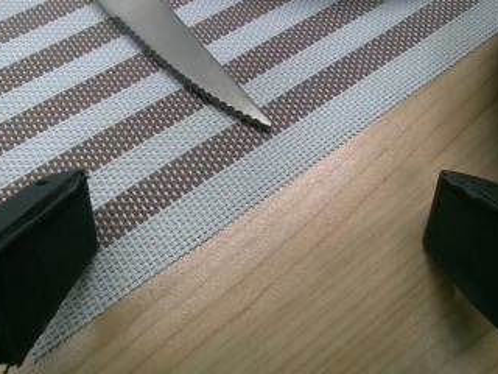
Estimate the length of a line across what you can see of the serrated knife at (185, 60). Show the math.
True span ~ 1.6 cm
Edges: (172, 75), (201, 44)
Span in pixels = sqrt((201 - 172)**2 + (75 - 44)**2) = 42 px
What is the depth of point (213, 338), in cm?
8.5
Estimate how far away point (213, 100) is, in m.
0.112
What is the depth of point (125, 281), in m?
0.090
